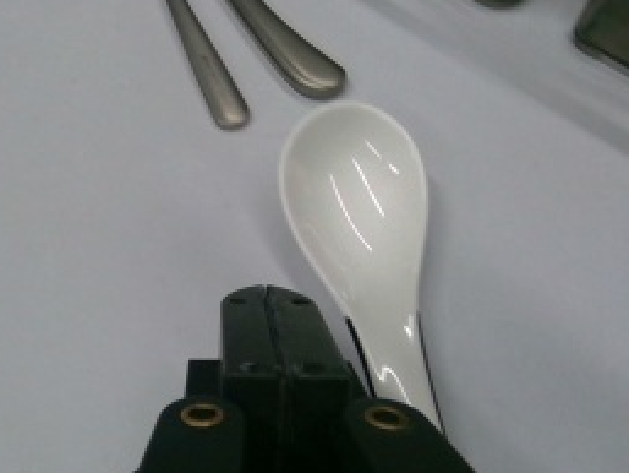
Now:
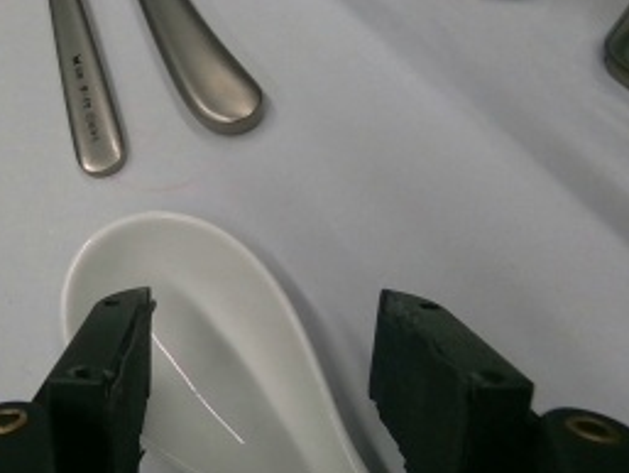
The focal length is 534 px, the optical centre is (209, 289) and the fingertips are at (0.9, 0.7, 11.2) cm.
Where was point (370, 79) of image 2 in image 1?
[416, 61]
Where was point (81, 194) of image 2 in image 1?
[221, 142]
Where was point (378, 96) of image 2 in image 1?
[423, 71]
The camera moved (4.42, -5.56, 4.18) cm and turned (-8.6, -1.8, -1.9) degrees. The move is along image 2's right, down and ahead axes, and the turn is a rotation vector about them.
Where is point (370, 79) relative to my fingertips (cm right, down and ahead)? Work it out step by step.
In image 1: (416, 61)
Lens distortion: small
With the camera's turn undone = (416, 61) rotated by (8.6, 1.8, 1.9) degrees = (463, -37)
Shift in y = -37 - 79 = -116 px
Pixels from centre = -37 - 289 = -326 px
Depth = (focal length × move down - pixels from centre × move ahead) / shift = (534 × (-5.56) - (-326) × 4.18) / (-116) = (-2969.04 - (-1362.68)) / (-116) = -1606.36 / (-116) = 13.8 cm
Right of the camera = (x - centre x) × depth / focal length = (370 - 209) × 13.8 / 534 = 4.2 cm
Down from the camera = (y - centre y) × depth / focal length = (79 - 289) × 13.8 / 534 = -5.4 cm
From the fingertips = (right, down, depth) - fingertips = (4.2, -5.4, 13.8) - (0.9, 0.7, 11.2) = (3.3, -6.1, 2.6) cm
Between the fingers? no
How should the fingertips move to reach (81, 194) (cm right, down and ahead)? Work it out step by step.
In image 1: (221, 142)
Lens distortion: small
With the camera's turn undone = (221, 142) rotated by (8.6, 1.8, 1.9) degrees = (245, 52)
Shift in x = 245 - 81 = 164 px
Pixels from centre = 245 - 209 = 36 px
Depth = (focal length × move right - pixels from centre × move ahead) / shift = (534 × 4.42 - 36 × 4.18) / 164 = (2360.28 - 150.48) / 164 = 2209.8 / 164 = 13.5 cm
Right of the camera = (x - centre x) × depth / focal length = (81 - 209) × 13.5 / 534 = -3.2 cm
Down from the camera = (y - centre y) × depth / focal length = (194 - 289) × 13.5 / 534 = -2.4 cm
From the fingertips = (right, down, depth) - fingertips = (-3.2, -2.4, 13.5) - (0.9, 0.7, 11.2) = (-4.1, -3.1, 2.3) cm
Between the fingers? no
